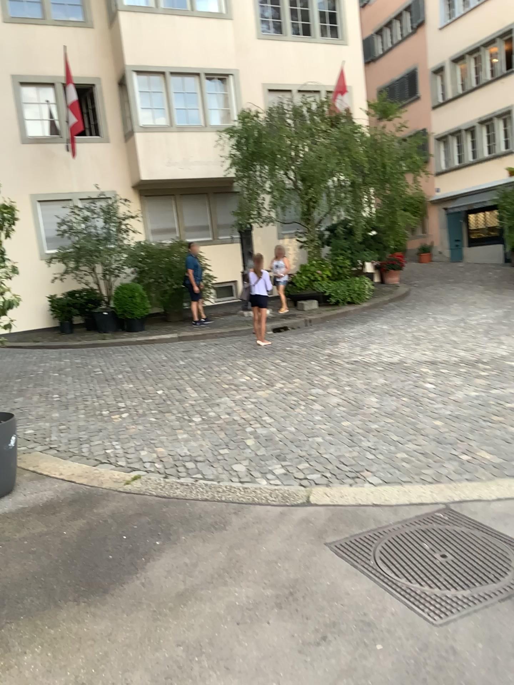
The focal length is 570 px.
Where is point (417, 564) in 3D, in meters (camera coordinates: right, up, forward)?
(0.76, -1.07, 2.72)

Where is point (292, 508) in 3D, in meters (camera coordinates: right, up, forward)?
(0.21, -1.04, 3.51)

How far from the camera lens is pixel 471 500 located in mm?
3461

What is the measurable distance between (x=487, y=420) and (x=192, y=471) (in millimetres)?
2522

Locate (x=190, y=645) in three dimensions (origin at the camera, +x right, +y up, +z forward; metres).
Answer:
(-0.27, -1.19, 2.22)

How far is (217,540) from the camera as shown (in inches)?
123

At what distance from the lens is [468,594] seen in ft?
8.03

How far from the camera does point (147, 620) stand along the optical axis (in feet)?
7.88

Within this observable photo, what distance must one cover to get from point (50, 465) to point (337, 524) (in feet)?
8.09

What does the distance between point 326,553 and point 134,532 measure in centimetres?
114

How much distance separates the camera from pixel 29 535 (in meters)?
3.34

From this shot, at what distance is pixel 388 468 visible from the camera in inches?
161

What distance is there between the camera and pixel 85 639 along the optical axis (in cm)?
231

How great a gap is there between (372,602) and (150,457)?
2567 mm

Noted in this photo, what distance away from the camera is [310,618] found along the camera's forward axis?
7.66 feet

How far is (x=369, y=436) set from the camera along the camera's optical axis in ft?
15.6
